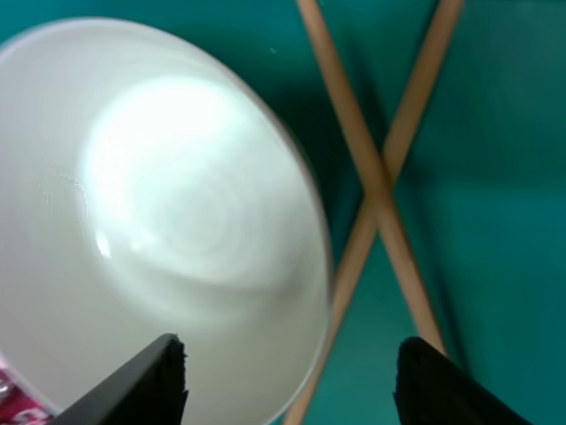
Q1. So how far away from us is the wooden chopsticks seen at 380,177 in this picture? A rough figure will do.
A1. Approximately 13 centimeters.

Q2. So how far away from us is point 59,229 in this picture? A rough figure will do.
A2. Approximately 15 centimeters.

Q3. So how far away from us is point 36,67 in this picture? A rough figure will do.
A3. Approximately 12 centimeters.

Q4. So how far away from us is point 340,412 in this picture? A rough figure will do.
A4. Approximately 17 centimeters.

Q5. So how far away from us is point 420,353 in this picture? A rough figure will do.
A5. Approximately 8 centimeters.

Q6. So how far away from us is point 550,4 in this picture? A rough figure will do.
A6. Approximately 11 centimeters.

